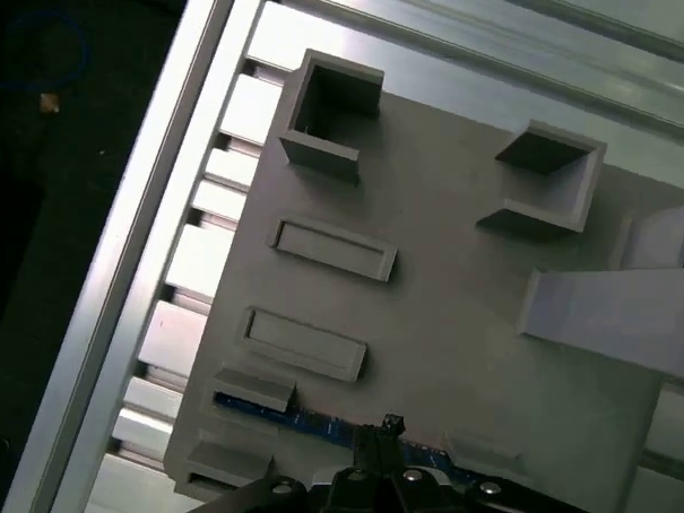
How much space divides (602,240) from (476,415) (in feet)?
0.340

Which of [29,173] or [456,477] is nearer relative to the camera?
[456,477]

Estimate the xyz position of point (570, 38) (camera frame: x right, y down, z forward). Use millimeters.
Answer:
(115, -110, 225)

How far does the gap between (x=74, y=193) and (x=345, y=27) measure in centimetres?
103.5

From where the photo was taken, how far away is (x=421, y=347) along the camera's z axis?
0.692 ft

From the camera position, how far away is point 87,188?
3.435ft

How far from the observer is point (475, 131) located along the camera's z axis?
21.6 cm

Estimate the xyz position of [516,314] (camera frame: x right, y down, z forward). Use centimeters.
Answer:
(8.3, 2.8, 21.1)

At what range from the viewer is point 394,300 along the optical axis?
0.212 meters

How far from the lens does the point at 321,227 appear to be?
20.2cm

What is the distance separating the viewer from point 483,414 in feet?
0.688

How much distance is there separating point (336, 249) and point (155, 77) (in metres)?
1.036

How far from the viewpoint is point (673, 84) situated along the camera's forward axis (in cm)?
22.4

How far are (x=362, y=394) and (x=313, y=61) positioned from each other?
0.148 m

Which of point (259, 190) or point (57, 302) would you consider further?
point (57, 302)

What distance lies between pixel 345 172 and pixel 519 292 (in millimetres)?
100

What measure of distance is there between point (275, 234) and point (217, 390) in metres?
0.072

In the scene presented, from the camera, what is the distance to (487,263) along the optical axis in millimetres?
212

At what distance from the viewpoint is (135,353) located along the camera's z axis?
0.220 metres

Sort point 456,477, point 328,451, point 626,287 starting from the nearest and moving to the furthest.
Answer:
point 626,287 → point 456,477 → point 328,451

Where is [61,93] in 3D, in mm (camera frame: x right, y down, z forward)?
(-663, -387, 1068)

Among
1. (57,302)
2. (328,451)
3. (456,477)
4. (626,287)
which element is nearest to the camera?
(626,287)

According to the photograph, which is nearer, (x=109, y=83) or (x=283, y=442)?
(x=283, y=442)
